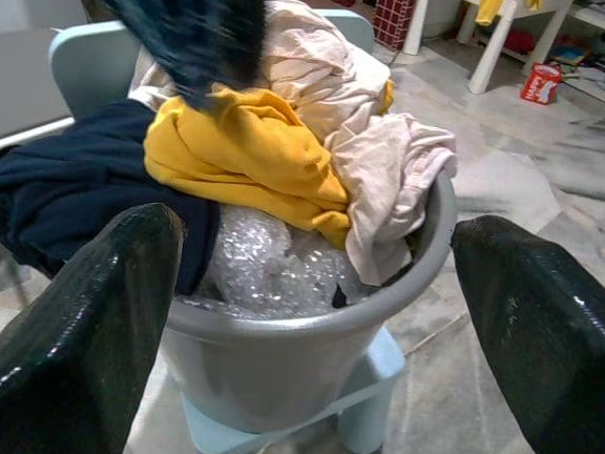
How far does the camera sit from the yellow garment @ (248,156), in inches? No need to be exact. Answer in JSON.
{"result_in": 12}
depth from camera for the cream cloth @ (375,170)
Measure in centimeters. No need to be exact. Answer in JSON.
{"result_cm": 37}
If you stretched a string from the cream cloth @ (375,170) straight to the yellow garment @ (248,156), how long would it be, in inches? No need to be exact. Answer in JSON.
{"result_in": 5}
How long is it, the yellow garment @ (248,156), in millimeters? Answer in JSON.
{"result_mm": 155}
